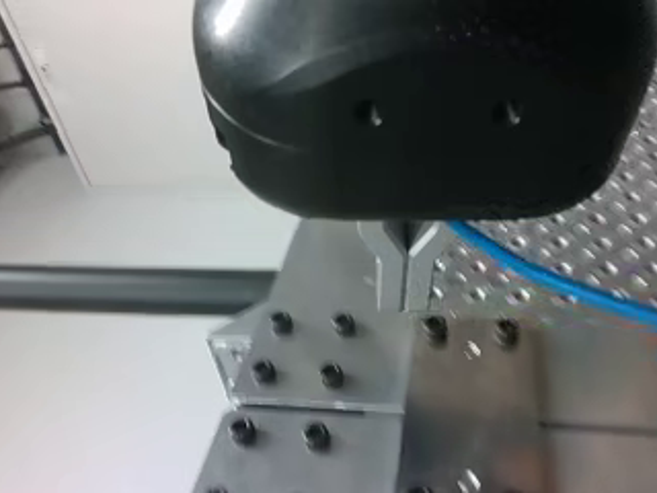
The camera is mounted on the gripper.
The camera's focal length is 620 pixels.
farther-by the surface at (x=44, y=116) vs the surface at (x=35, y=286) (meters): 1.495
